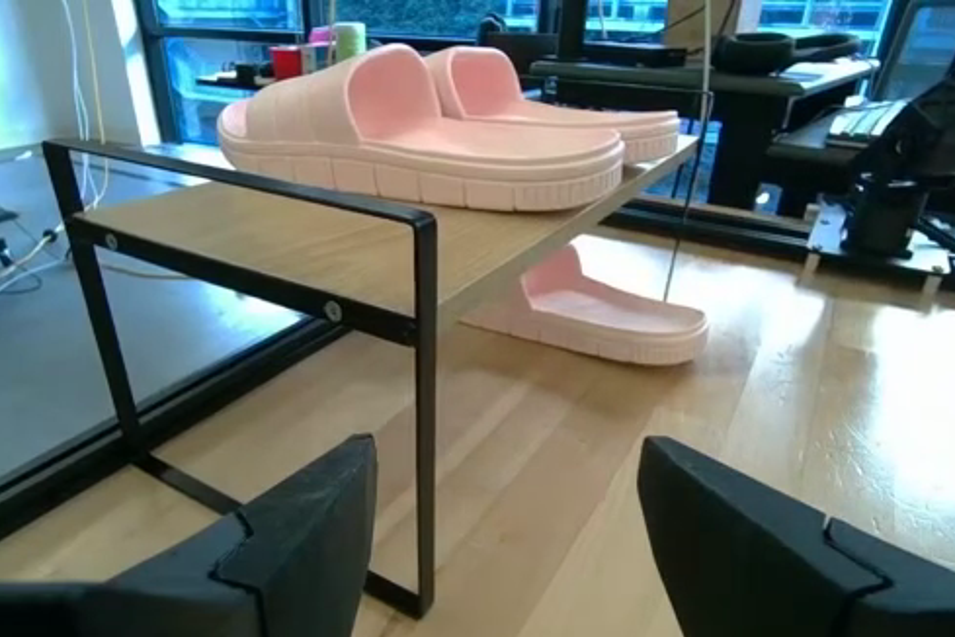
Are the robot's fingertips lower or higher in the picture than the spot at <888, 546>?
higher
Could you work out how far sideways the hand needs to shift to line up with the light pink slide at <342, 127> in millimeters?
65 to the left
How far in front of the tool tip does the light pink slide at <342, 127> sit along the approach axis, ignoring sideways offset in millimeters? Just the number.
226
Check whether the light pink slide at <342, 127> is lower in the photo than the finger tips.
no
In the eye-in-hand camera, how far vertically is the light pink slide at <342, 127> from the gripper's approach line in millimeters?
56 up
